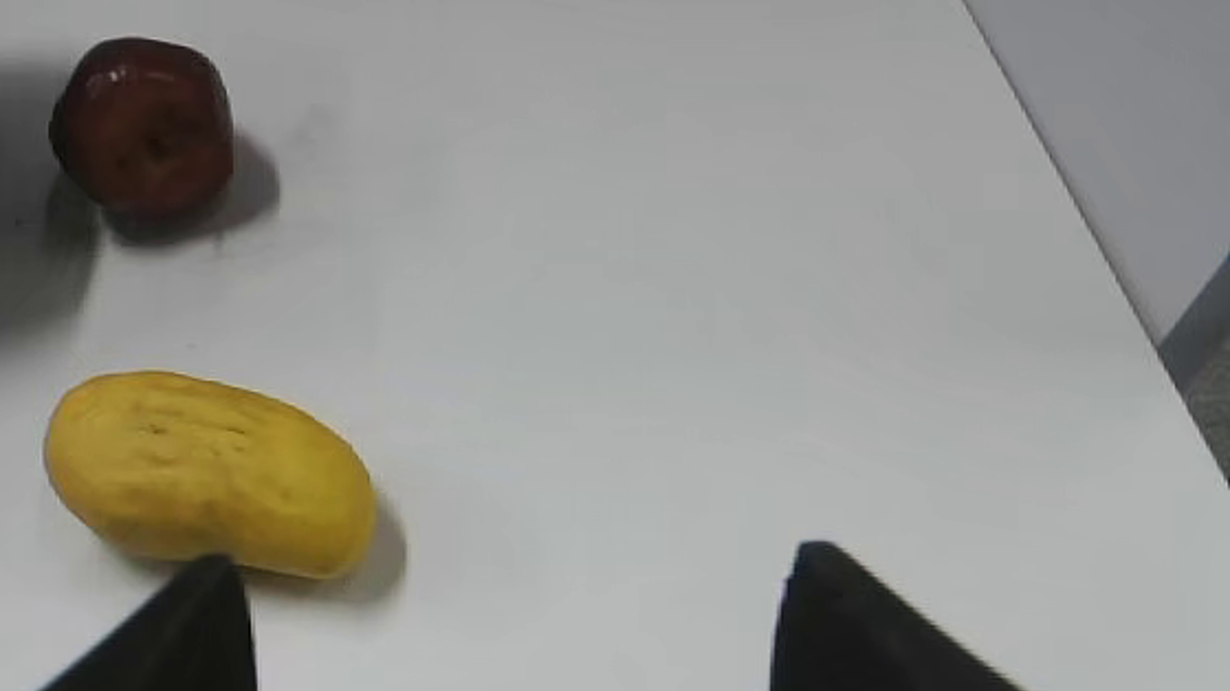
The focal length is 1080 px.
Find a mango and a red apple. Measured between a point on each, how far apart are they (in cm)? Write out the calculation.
Mango: pixel (207, 476), depth ≈ 32.4 cm
Red apple: pixel (144, 126), depth ≈ 42.5 cm
Difference in the image plane ≈ 14.2 cm
Depth difference = 42.5 - 32.4 = 10.1 cm
Total distance = √(difference in the image plane² + depth difference²) = √(14.2² + 10.1²) = 17.4 cm
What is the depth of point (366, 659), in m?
0.35
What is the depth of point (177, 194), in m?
0.44
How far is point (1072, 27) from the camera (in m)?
0.48
